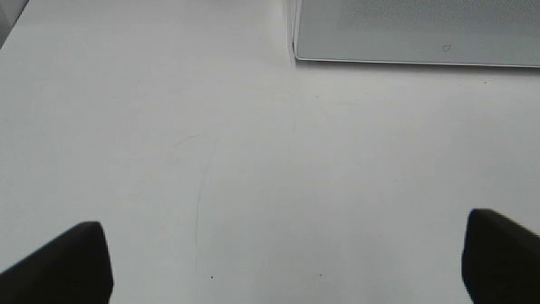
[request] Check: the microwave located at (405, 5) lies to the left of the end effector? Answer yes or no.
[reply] no
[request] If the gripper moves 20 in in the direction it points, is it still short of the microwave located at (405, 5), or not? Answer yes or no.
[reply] no
